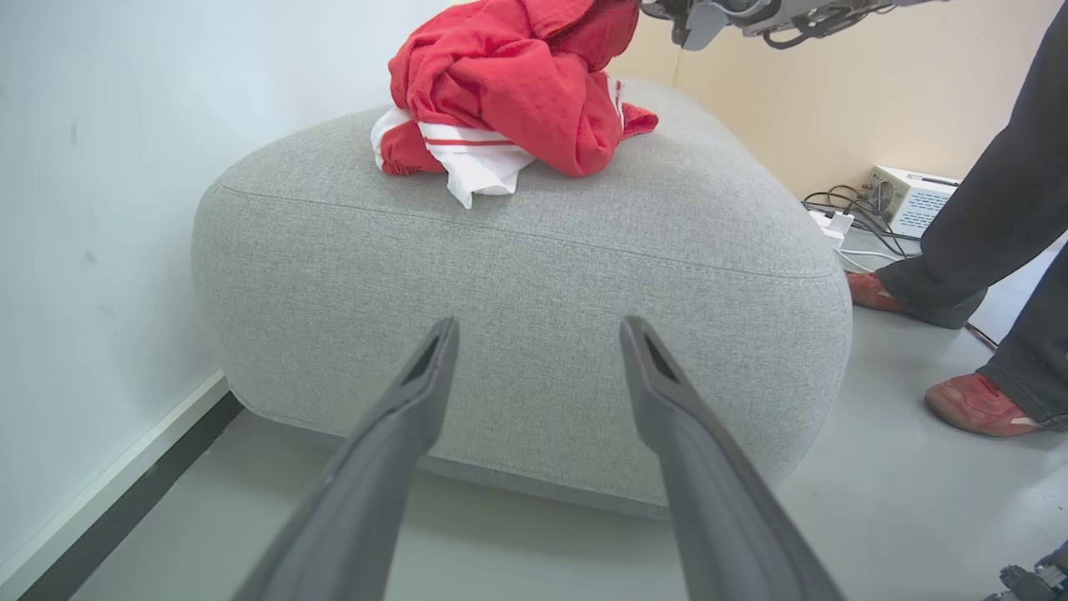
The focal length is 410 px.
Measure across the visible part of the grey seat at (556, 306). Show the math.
Real size ≈ 49.5 cm
Edges: (212, 343), (843, 277)
Size in pixels = √((843 - 212)² + (343 - 277)²) = 634 px
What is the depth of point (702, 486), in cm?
6.8
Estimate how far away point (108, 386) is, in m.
0.35
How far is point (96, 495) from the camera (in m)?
0.34
